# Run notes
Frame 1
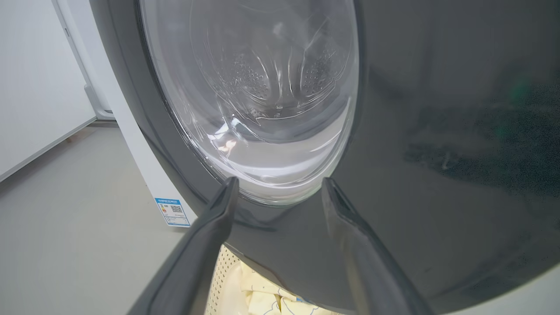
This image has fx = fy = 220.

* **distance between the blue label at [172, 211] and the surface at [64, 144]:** 35.9 inches
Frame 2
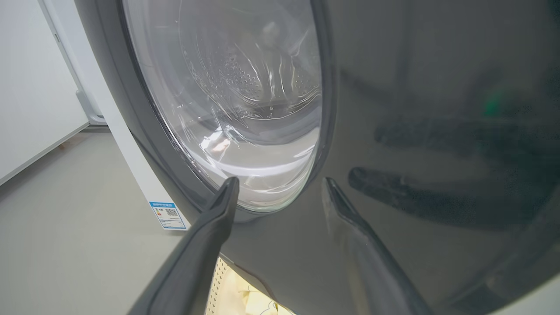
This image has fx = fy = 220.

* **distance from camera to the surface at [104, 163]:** 35.3 inches
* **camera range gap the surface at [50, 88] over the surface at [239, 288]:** 18.3 inches
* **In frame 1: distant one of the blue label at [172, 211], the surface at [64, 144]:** the surface at [64, 144]
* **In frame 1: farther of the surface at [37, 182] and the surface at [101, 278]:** the surface at [37, 182]
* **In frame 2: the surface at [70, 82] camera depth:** 38.3 inches
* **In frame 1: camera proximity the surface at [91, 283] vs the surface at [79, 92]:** the surface at [91, 283]
